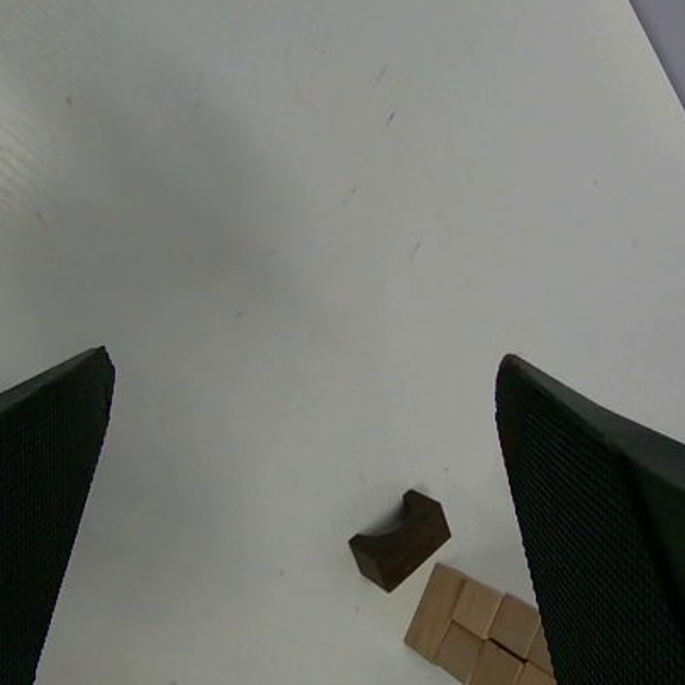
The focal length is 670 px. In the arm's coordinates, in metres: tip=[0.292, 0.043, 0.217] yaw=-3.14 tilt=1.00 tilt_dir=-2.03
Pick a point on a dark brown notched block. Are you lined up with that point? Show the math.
Dark brown notched block: pixel (387, 556)
Going straight down, the gripper lands at: (69, 304)
Offset right in the picture ≈ 0.186 m
Offset up in the picture ≈ -0.161 m
Picture right, in the arm's axes = (cos(yaw), sin(yaw)) = (cos(-3.14), sin(-3.14)) = (-1.000, -0.002)
Picture up, in the arm's axes = (-sin(yaw), cos(yaw)) = (0.002, -1.000)
Move = offset right × picture right + offset up × picture up = 0.186 × (-1.000, -0.002) + (-0.161) × (0.002, -1.000) = (-0.186, 0.161) m
New position = tip + move = (0.292, 0.043) + (-0.186, 0.161) = (0.106, 0.204) m
Length of the move = √((-0.186)² + 0.161²) = 0.246 m
Lined up (within 0.02 m)? 0.246 ≥ 0.02, so no
